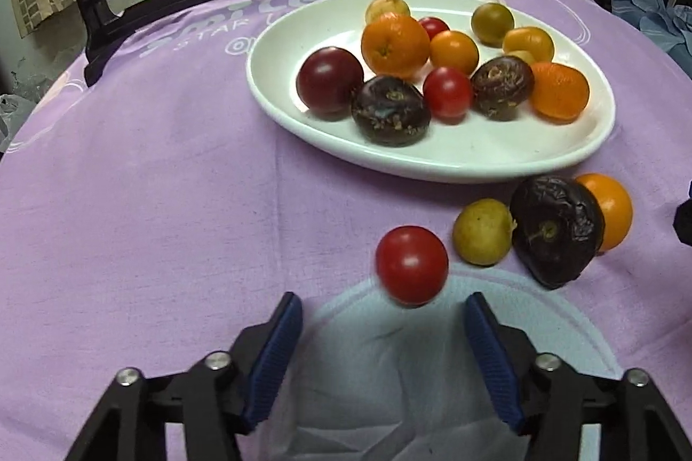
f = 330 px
From the camera's view, compared with the dark fruit @ <558, 234>, is the small red tomato @ <413, 263> right or left?
Answer: Left
The small red tomato @ <413, 263> doesn't move, so does the white plate @ <478, 150> have to travel farther from the camera or closer to the camera to get to it?
Answer: Closer
In the image, is the white plate @ <478, 150> down or up with respect to the small red tomato @ <413, 263>?
Answer: Up
I'm curious, is the small red tomato @ <413, 263> wider than 0.06 m? (Y/N)
Answer: N
If a person carried the dark fruit @ <558, 234> to the white plate @ <478, 150>, would they be moving it farther from the camera or closer to the camera?
Answer: Farther
